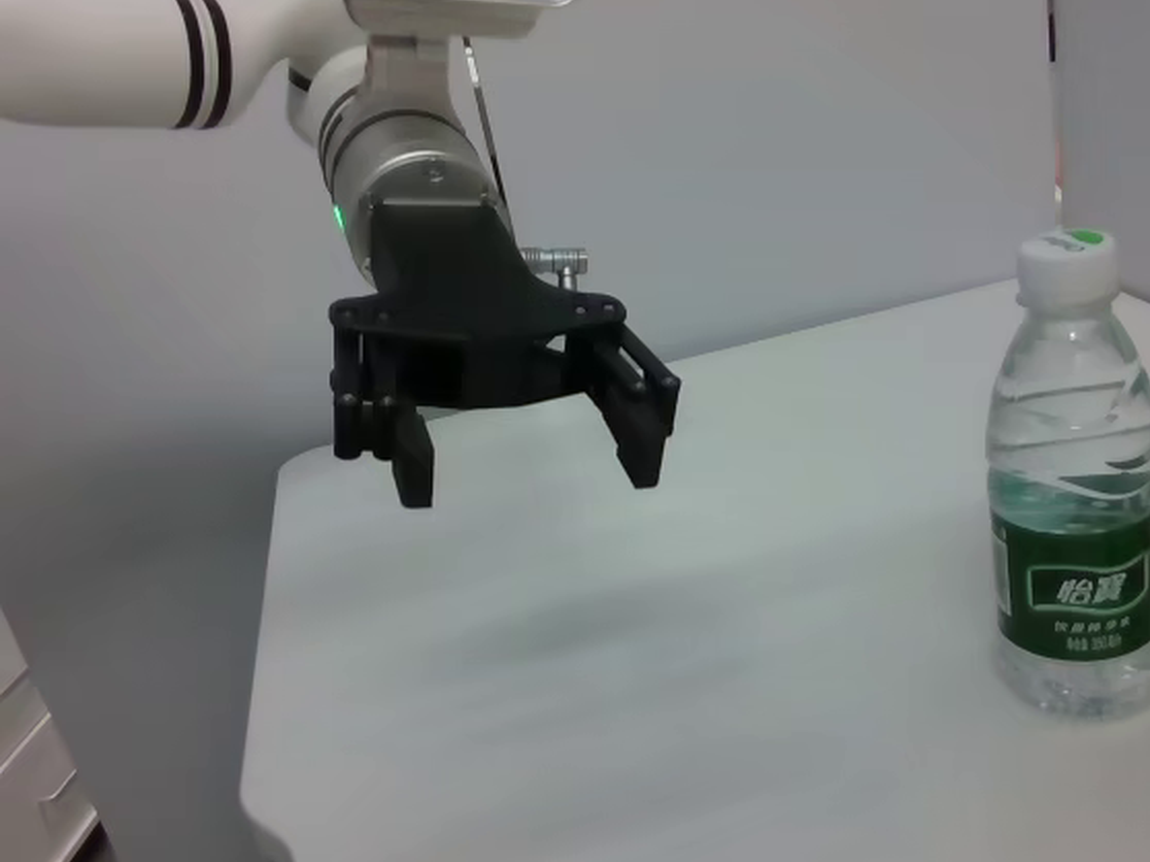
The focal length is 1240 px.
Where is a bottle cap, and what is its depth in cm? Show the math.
Location: (1064, 267)
Endpoints: (1019, 271), (1115, 271)
Apparent size = 1115 - 1019 = 96 px
Physical size ≈ 3.0 cm
Distance = focal length · physical size / apparent size = 1240 · 3.0 / 96 = 38.8 cm
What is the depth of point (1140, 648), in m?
0.46
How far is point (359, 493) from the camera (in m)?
0.78
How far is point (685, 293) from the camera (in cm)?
90.3
